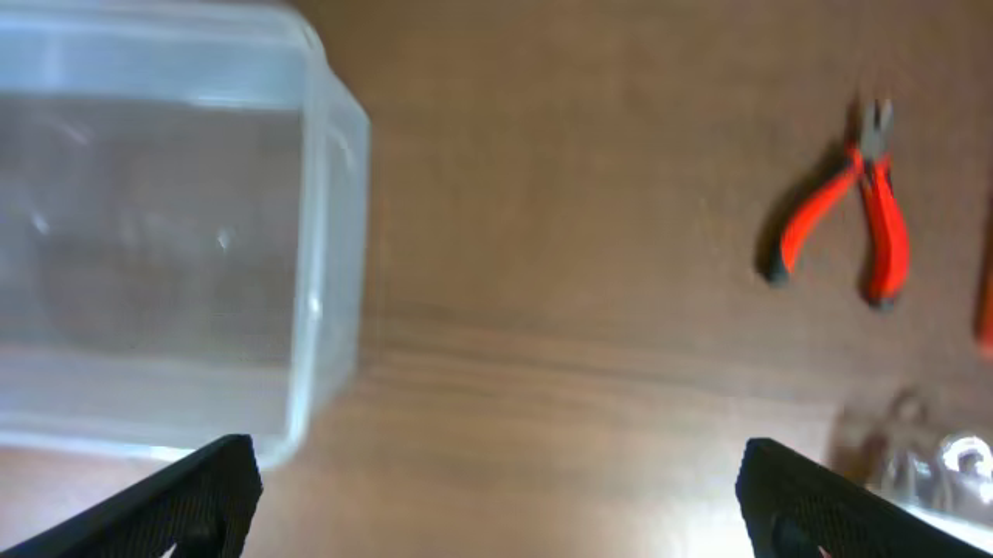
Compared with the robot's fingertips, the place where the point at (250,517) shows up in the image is lower.
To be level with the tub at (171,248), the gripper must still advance 21.4 cm.
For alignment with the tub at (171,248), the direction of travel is left.
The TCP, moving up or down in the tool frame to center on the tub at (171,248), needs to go 4.0 cm down.
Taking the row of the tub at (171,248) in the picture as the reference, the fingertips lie below it.
